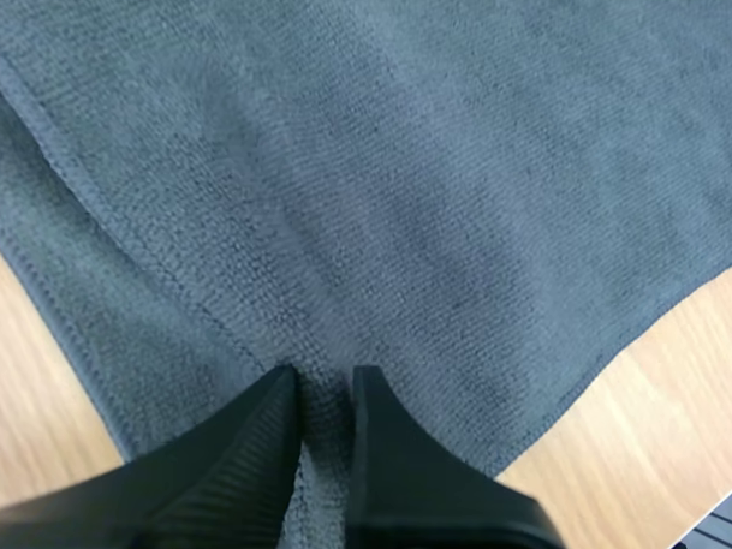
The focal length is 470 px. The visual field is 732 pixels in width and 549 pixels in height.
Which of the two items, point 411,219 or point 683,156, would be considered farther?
point 683,156

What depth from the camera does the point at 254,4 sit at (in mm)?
134

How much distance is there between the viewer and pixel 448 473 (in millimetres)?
65

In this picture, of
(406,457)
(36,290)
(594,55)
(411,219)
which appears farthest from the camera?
(594,55)

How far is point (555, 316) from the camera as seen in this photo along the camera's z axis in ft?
0.522

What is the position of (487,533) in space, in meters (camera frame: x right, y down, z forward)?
(0.013, 0.027, 0.049)

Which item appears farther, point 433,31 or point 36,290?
point 433,31

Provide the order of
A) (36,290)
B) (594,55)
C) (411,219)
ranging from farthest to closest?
(594,55)
(411,219)
(36,290)

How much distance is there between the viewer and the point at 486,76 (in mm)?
157

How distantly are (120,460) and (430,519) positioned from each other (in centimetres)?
11.0

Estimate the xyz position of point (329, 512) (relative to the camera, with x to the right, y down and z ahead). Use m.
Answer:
(-0.010, 0.066, 0.129)

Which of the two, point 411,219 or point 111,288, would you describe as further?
point 411,219

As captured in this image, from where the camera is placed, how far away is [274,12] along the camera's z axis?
5.35 inches

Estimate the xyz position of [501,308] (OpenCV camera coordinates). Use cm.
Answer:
(4.4, 1.1, 15.0)

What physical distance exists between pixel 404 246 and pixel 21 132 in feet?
0.347

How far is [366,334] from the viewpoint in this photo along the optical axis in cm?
13.8

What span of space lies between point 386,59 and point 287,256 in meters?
0.070

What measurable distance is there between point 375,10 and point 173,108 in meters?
0.070

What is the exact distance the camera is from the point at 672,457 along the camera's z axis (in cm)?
18.0

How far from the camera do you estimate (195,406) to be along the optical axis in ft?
0.399

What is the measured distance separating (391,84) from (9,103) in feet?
0.336

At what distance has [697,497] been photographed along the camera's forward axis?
0.599 feet

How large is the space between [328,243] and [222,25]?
0.069m
